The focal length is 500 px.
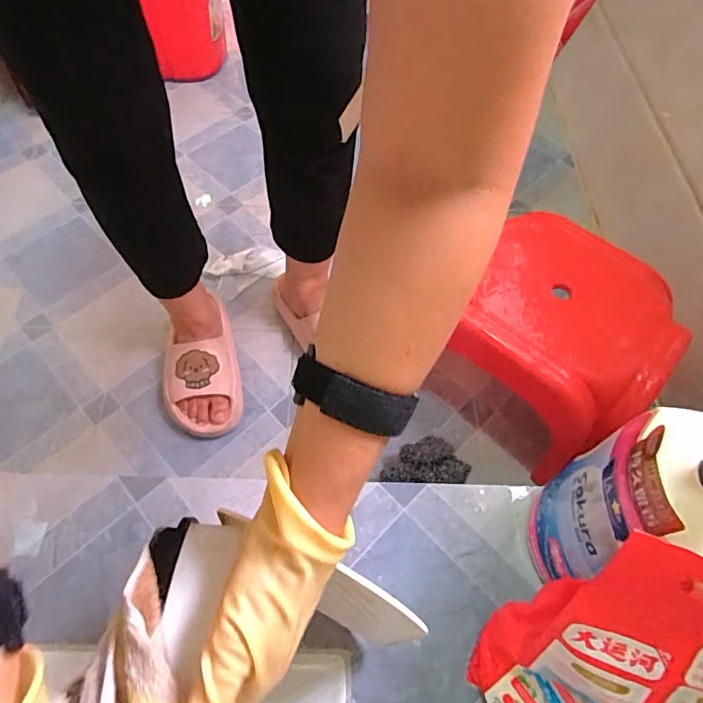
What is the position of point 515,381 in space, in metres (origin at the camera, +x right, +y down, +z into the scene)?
(0.208, 0.036, 0.643)

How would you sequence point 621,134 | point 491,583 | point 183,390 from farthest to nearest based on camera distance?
point 621,134 > point 183,390 > point 491,583

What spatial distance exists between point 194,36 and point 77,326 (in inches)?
29.24

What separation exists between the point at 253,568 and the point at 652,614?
0.275 metres

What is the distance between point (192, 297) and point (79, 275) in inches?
12.99

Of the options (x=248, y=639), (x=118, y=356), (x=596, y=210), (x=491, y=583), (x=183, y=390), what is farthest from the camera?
(x=596, y=210)

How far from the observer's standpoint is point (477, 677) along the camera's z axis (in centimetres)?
49.7

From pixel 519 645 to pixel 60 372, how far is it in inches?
30.75

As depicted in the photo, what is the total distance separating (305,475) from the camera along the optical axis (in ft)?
0.872

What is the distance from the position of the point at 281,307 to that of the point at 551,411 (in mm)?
463

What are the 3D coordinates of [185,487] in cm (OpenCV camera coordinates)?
(-19.3, 15.4, 57.5)

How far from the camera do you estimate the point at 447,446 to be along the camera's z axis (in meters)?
0.760

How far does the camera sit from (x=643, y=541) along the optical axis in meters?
0.329

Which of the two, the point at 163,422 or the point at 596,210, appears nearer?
the point at 163,422

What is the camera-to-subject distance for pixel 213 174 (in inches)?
41.75

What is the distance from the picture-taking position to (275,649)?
26.8cm

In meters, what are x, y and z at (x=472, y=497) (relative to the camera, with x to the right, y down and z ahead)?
(0.138, 0.166, 0.587)

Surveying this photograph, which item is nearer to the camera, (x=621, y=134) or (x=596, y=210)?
(x=621, y=134)

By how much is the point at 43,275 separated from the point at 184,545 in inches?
31.69

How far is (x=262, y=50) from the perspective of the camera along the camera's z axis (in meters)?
0.503

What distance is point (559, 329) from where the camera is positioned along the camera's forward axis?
0.666m

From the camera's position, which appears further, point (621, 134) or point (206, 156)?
point (206, 156)

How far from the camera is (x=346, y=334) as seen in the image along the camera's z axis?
25.0 cm
